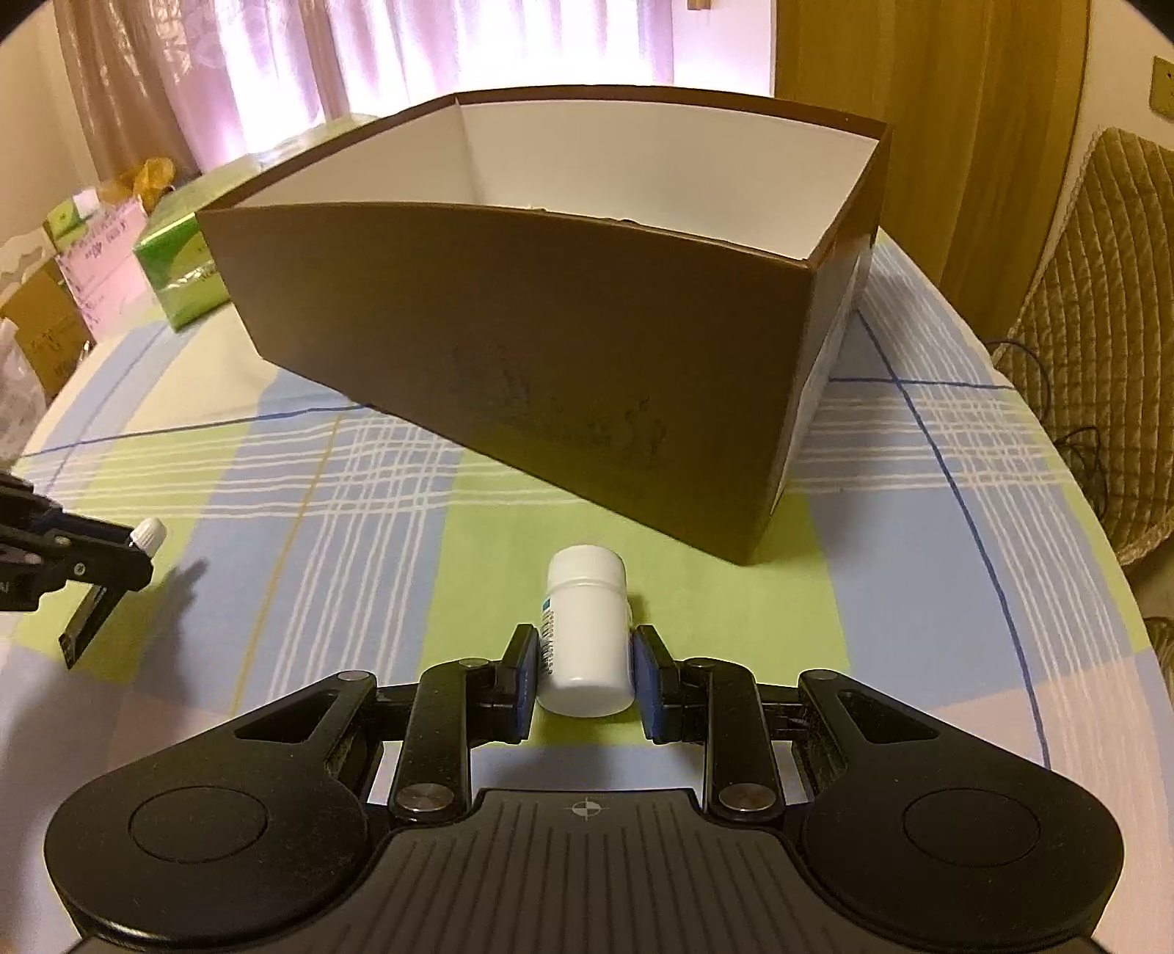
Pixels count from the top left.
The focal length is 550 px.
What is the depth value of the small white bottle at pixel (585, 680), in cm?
approximately 12.0 cm
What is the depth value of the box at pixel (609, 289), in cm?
approximately 13.8 cm
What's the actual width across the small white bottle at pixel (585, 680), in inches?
approximately 0.9 in
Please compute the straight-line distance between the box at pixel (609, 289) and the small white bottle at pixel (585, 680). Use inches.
approximately 3.9 in
